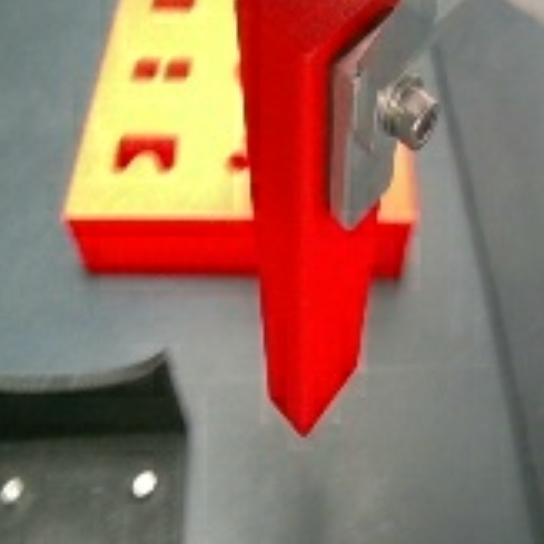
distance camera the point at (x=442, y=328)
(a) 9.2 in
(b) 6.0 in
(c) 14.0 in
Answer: c
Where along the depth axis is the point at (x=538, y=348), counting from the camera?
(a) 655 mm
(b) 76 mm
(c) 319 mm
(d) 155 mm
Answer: c
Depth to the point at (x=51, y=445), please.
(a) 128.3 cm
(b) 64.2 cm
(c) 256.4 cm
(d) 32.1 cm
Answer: d
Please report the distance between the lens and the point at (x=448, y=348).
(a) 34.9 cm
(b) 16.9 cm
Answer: a
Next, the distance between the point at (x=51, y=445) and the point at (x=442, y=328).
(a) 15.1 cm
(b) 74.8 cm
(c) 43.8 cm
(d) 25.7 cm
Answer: d
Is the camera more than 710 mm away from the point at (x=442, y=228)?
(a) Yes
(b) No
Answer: b
